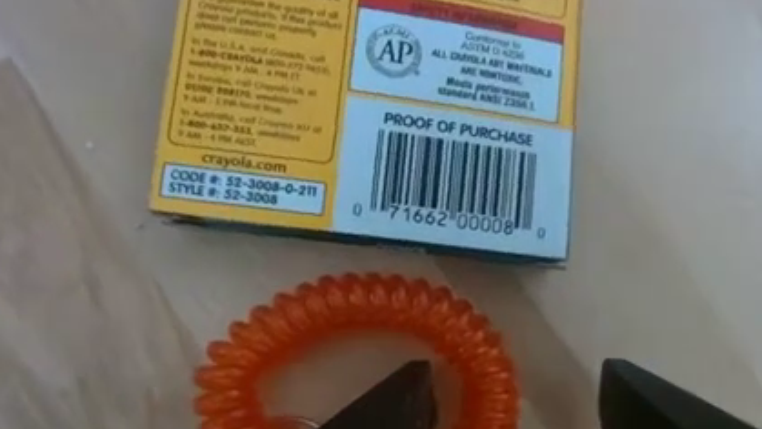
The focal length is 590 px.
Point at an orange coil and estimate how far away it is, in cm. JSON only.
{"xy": [348, 304], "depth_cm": 9.5}
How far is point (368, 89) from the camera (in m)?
0.09
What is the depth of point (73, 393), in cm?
9.3
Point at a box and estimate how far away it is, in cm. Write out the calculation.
Pixel: (373, 88)
Opposite edges: (168, 85), (573, 107)
Size in pixels = √((573 − 168)² + (107 − 85)²) = 406 px
Physical size ≈ 6.5 cm
Depth = focal length × physical size ÷ size in pixels = 590 × 6.5 ÷ 406 = 9.4 cm
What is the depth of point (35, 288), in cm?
9.3
